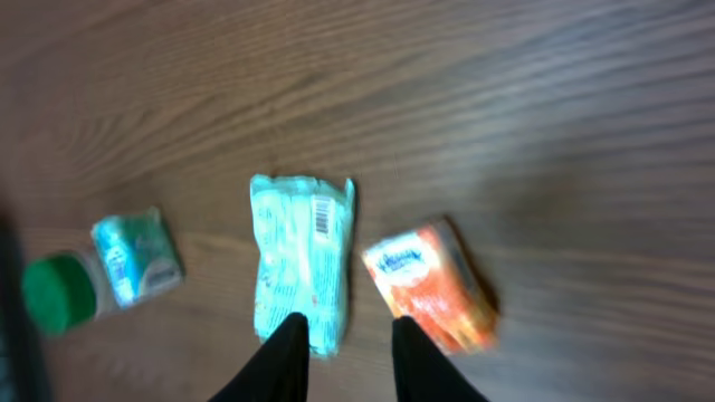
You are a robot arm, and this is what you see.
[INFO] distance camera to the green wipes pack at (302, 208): 0.25 meters
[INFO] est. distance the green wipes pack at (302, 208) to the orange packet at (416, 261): 0.09 meters
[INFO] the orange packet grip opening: 0.05 meters
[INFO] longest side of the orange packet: 0.08 meters
